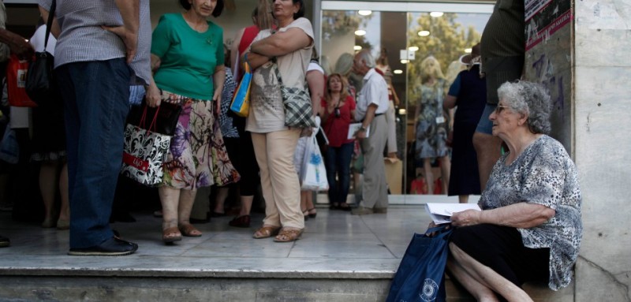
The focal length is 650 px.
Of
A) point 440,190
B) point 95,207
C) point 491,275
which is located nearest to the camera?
point 491,275

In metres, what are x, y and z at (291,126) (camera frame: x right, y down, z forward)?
(-0.18, -0.18, 4.79)

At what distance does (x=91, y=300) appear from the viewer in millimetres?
3438

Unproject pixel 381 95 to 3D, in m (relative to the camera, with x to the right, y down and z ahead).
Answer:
(0.77, -0.65, 7.54)

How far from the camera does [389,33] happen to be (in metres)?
9.08

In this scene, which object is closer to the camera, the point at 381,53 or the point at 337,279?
the point at 337,279

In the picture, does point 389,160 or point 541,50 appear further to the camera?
point 389,160

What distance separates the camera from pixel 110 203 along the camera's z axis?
3980mm

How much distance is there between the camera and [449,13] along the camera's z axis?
900cm

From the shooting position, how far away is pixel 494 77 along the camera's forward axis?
4.23 metres

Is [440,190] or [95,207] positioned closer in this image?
[95,207]

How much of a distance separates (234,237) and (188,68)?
1345 mm

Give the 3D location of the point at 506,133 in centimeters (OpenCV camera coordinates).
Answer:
(102, -9, 343)

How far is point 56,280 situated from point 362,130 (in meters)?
4.62

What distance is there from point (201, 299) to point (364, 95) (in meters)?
4.57

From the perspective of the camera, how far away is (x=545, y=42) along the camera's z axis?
3.81 m

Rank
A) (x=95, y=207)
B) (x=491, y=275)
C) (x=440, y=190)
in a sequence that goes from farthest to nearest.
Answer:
(x=440, y=190), (x=95, y=207), (x=491, y=275)

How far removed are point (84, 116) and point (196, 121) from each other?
3.22 ft

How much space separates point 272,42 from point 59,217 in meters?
2.43

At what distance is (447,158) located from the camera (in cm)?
903

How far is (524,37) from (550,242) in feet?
5.15

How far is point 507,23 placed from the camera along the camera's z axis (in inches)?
166

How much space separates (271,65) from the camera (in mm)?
4875
